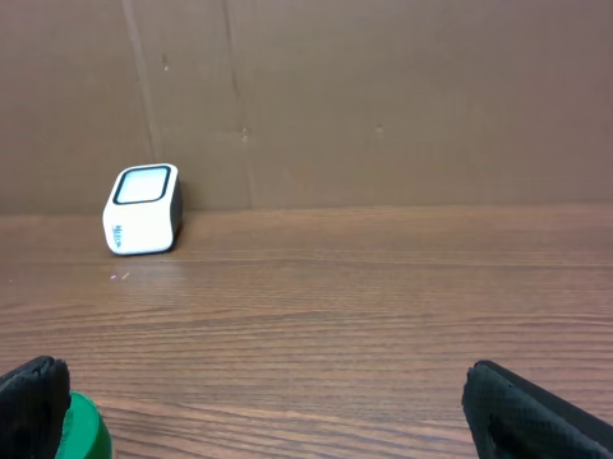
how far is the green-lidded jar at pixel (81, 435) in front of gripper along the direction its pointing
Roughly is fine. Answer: 0.07m
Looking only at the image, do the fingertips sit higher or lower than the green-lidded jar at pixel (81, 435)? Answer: higher
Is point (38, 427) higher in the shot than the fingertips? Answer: no
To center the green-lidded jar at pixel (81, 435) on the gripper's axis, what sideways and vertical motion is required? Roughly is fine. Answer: 0.09m to the left, 0.11m down
